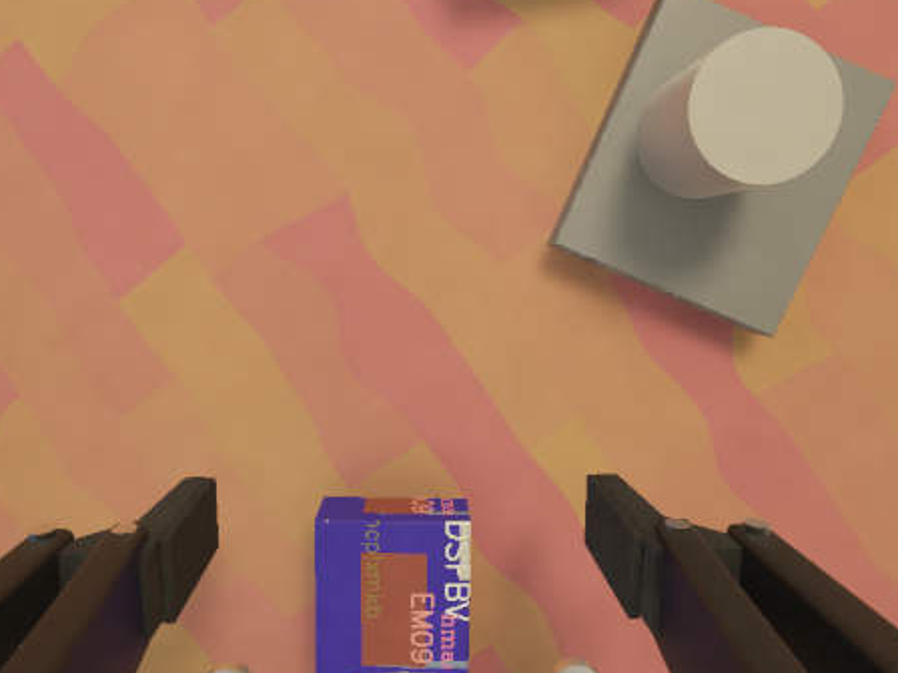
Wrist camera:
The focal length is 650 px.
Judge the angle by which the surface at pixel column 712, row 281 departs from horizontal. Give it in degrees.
0
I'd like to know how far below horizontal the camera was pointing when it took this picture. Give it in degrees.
83
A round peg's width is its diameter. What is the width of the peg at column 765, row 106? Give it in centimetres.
3.4
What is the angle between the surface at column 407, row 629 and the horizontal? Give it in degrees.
0
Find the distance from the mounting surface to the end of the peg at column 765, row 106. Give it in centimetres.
3.5
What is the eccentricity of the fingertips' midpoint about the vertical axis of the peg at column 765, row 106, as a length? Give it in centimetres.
12.4
